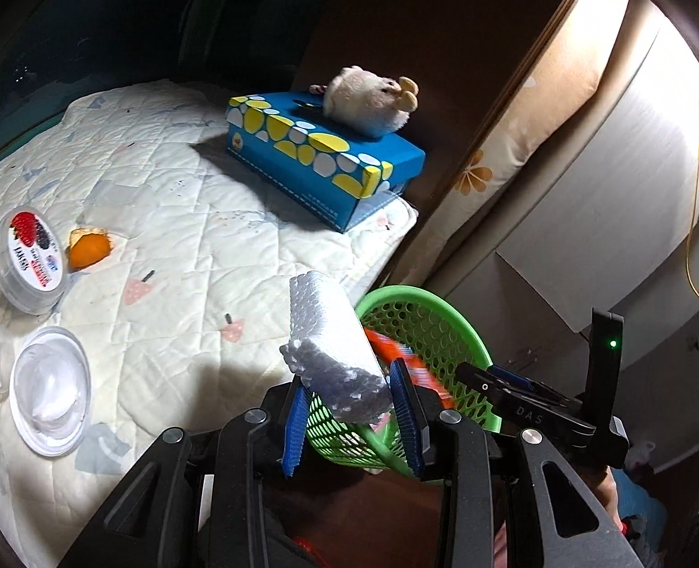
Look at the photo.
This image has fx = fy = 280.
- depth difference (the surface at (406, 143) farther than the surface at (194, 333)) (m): 0.151
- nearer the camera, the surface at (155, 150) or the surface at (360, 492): surface at (155, 150)
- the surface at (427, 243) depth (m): 0.817
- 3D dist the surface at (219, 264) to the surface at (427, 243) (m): 0.693
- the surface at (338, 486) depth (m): 0.621
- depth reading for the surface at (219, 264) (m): 0.228
